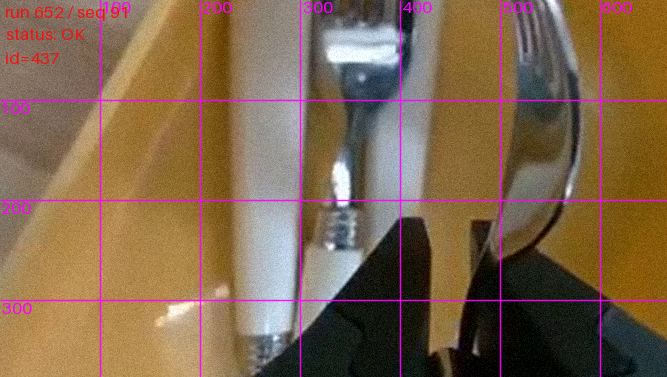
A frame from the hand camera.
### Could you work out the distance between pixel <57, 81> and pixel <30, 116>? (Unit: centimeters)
1.0

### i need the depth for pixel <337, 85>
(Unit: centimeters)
15.7

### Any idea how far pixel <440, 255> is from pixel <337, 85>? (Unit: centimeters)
5.4

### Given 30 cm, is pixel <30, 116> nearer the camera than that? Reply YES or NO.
YES

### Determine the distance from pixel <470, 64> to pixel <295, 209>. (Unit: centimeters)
5.9

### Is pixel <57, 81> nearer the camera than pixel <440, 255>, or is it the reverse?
pixel <57, 81>

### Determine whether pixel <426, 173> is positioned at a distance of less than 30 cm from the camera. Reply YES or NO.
YES

